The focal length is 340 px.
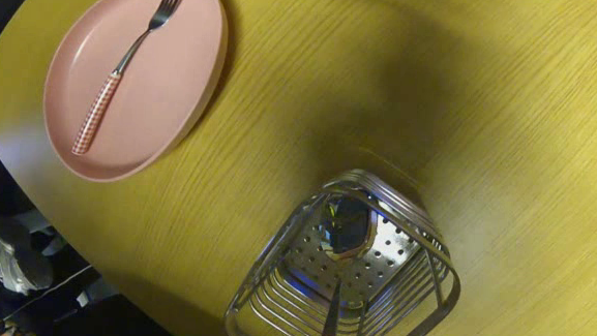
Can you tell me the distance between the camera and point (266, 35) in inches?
8.91

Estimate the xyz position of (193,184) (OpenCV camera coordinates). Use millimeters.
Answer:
(-79, 11, 252)

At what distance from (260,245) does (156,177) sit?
10.7 cm

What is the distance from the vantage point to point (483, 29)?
18.7 centimetres

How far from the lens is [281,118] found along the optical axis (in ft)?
0.75

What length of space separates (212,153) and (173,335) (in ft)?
0.71

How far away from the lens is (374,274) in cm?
21.0

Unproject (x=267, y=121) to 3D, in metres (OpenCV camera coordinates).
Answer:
(-0.021, -0.037, 0.231)

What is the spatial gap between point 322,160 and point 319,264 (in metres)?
0.08

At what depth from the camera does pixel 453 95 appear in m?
0.20

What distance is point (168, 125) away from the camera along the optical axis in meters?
0.24

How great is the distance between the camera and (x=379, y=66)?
20.8cm

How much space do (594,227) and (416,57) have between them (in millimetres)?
183

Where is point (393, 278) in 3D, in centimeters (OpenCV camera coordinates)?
(6.3, 8.3, 20.7)

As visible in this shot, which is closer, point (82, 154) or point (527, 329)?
point (527, 329)

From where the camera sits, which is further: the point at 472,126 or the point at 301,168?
the point at 301,168

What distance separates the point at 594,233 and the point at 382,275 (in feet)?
0.54

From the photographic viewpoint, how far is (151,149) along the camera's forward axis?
0.809 ft

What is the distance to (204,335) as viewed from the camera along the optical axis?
0.27 meters

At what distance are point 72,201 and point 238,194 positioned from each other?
19.8 centimetres

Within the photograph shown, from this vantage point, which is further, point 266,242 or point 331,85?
point 266,242
